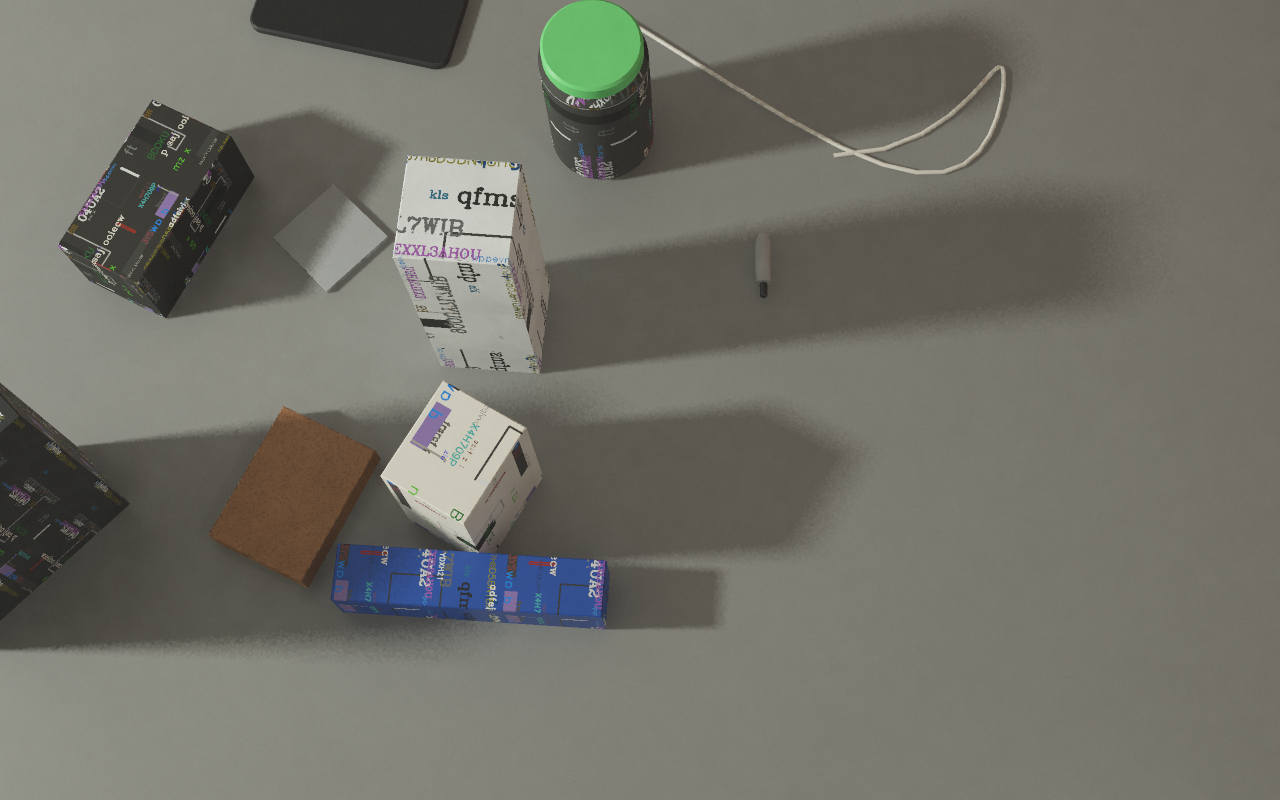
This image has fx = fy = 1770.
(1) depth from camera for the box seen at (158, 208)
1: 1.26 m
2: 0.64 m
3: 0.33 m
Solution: 1
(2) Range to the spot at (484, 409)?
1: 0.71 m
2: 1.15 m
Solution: 2
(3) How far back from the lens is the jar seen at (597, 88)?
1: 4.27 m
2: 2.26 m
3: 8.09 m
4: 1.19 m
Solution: 4
